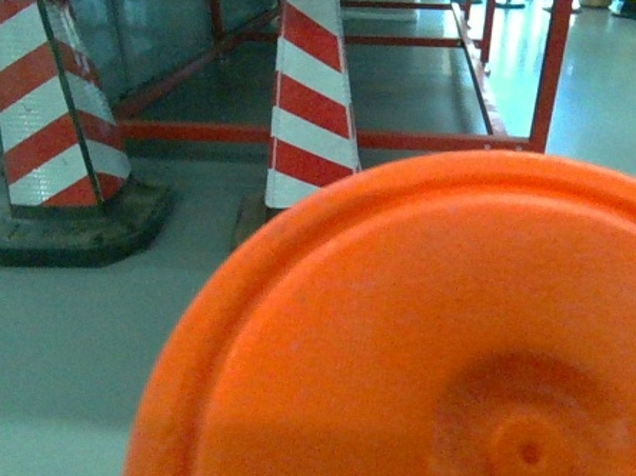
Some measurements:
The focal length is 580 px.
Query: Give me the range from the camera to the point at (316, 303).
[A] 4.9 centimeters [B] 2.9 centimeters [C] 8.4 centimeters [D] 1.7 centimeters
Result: C
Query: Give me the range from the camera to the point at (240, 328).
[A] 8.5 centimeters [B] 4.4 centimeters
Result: A
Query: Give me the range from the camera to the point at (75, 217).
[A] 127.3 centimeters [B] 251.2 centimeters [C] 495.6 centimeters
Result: A
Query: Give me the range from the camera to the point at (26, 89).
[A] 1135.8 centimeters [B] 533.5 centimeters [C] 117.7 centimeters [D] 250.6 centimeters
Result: C
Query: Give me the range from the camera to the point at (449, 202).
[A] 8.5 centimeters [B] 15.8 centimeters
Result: A
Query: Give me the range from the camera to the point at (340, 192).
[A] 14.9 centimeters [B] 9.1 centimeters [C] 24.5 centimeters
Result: B
